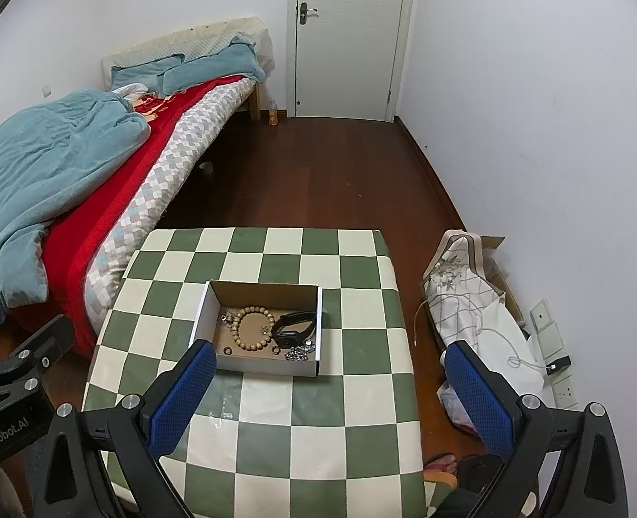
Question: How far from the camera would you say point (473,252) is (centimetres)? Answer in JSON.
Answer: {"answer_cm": 81.2}

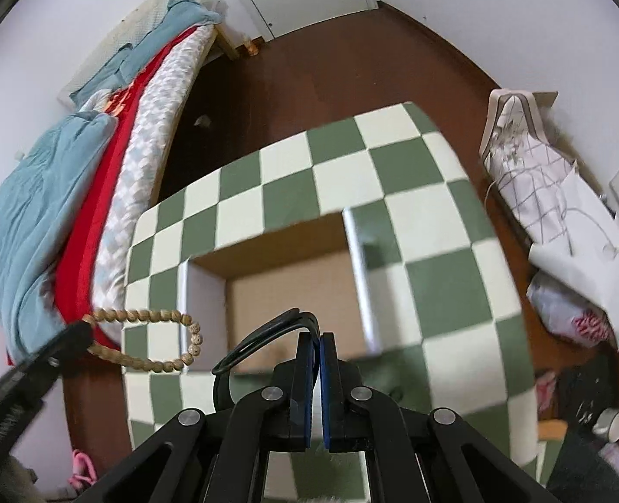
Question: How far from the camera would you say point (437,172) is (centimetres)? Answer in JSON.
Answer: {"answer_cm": 28.3}

